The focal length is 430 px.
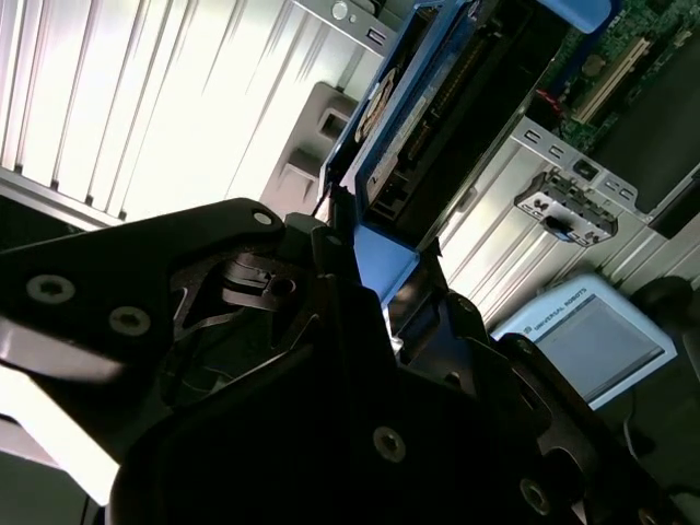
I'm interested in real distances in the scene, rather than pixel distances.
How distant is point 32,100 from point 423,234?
1.637 feet

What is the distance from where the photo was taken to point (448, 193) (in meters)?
0.134

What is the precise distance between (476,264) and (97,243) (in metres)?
0.520

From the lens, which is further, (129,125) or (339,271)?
(129,125)

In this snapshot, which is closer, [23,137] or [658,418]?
[23,137]

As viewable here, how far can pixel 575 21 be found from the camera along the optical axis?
11.3cm

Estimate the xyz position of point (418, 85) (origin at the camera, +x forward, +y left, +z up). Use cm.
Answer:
(13.8, -2.2, 5.6)

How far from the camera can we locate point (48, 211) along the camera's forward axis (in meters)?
0.514

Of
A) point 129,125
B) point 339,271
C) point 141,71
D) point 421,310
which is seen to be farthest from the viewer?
point 129,125

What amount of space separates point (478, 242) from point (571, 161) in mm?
235

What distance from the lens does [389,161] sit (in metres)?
0.139

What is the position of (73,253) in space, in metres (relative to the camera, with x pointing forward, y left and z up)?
(0.073, 0.047, 0.001)

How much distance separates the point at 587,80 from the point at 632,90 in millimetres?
49

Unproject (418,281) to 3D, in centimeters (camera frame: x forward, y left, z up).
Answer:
(13.6, -2.2, -0.7)

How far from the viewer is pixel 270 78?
17.32 inches

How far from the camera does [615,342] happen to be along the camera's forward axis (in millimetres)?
581

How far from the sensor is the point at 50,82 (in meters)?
0.441

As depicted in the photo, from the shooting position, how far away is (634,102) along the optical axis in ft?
1.416

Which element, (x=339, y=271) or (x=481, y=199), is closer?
(x=339, y=271)

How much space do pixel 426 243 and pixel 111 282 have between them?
94 millimetres

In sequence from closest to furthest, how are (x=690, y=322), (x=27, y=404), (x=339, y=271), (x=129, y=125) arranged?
(x=27, y=404), (x=339, y=271), (x=129, y=125), (x=690, y=322)

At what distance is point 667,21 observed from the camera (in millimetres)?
399

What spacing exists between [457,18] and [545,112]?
0.204m
